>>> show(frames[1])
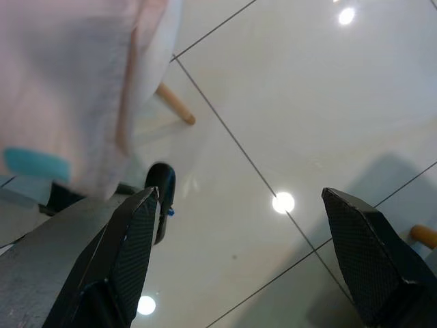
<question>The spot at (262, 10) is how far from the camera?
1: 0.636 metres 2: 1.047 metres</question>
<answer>1</answer>
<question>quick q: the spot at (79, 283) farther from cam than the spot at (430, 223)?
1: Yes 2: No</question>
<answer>2</answer>
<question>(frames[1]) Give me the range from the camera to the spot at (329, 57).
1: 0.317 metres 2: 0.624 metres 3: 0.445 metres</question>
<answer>2</answer>
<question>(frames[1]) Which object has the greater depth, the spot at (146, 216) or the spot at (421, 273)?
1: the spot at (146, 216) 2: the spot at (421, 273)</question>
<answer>1</answer>
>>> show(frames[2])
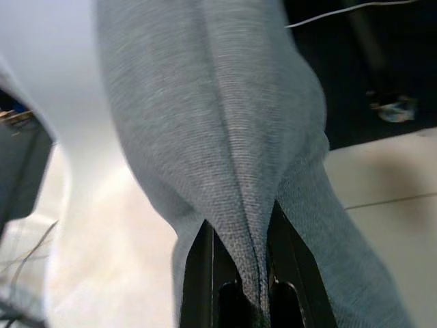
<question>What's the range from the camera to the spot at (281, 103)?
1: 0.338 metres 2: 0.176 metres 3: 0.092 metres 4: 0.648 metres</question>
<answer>3</answer>
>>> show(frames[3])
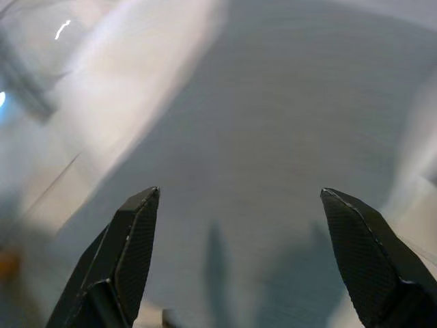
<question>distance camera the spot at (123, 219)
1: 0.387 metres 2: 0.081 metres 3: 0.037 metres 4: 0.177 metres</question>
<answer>2</answer>
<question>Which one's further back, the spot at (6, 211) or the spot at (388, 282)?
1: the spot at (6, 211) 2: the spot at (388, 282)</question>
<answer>1</answer>
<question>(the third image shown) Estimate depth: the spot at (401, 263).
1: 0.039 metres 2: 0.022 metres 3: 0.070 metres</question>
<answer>3</answer>
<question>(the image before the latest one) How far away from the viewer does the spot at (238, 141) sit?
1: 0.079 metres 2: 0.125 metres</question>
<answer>1</answer>
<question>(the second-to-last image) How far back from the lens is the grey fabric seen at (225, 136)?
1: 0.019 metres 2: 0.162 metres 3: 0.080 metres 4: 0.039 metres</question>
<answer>3</answer>
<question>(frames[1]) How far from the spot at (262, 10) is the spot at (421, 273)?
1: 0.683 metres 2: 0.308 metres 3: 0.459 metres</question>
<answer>1</answer>
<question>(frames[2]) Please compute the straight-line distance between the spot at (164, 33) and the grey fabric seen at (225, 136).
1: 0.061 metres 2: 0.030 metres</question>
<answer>1</answer>
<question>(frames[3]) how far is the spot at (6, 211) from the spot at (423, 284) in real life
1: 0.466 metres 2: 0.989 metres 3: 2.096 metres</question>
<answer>2</answer>
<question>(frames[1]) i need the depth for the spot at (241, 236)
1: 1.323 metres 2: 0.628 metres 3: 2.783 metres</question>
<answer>2</answer>
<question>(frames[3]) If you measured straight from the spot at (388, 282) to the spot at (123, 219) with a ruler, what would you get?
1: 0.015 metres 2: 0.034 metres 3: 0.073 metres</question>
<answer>3</answer>
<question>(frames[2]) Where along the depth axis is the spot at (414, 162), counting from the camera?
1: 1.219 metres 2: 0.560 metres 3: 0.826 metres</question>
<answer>3</answer>
